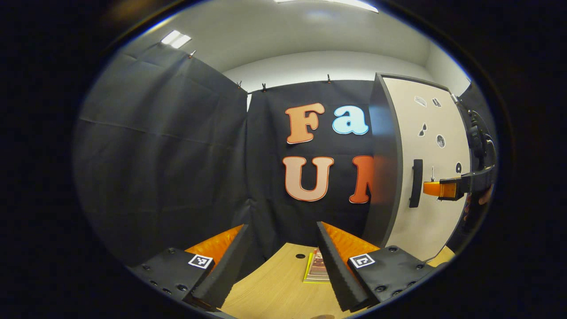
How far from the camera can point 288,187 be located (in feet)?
2.814

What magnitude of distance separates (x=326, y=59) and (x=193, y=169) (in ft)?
6.621

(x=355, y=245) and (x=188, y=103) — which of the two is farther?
(x=188, y=103)

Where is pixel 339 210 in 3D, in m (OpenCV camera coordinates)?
(0.326, 0.313, 0.719)

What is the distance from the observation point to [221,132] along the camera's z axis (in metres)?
0.792

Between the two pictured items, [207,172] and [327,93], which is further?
[327,93]

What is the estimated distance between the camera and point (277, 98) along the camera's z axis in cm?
100.2

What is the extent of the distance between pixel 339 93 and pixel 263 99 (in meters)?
0.588

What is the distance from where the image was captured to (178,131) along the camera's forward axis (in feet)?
1.721

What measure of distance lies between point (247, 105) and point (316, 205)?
0.990 m

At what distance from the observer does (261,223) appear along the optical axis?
2.911ft

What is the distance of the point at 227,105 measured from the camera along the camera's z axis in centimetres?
84.1

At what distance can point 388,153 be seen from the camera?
1.124 feet

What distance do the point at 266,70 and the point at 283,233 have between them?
2200mm

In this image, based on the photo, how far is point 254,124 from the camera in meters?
0.986

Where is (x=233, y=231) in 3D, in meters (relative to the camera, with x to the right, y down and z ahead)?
(-0.049, 0.080, 0.121)
